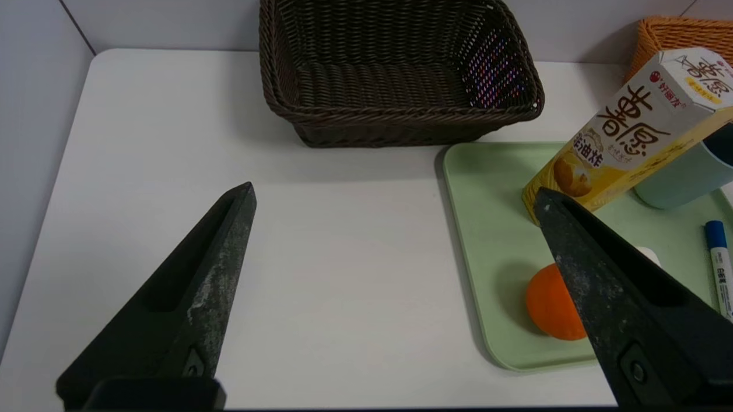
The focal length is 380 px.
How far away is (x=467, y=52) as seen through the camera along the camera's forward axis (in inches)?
20.26

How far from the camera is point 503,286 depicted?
39.9cm

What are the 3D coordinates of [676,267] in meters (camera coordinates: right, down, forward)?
(0.367, 0.073, 0.439)

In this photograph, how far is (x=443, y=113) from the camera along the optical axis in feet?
1.229

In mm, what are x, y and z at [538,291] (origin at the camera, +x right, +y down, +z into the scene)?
(163, 80, 353)

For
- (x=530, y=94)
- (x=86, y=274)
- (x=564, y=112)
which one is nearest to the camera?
(x=86, y=274)

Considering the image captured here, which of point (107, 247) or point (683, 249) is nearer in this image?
point (107, 247)

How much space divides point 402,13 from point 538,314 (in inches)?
15.13

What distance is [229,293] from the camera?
0.097 meters

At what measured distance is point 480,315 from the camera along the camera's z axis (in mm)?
373

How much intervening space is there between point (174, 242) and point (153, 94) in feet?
0.658

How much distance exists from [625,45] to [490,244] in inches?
16.55

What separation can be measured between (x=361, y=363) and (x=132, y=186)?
301 mm

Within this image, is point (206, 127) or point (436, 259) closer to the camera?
point (436, 259)

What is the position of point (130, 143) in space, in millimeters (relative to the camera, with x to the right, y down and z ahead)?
(-265, -70, 420)

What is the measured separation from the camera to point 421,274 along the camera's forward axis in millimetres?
396

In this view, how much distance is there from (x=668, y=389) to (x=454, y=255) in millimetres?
345

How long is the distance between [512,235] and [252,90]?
36.5 cm

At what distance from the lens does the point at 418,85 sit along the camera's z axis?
1.680 ft

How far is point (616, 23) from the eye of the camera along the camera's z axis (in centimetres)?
53.8

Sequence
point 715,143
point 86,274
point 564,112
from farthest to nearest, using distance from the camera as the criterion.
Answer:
point 564,112 → point 715,143 → point 86,274

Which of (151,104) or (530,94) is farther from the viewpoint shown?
(151,104)

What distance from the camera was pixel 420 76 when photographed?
20.52 inches
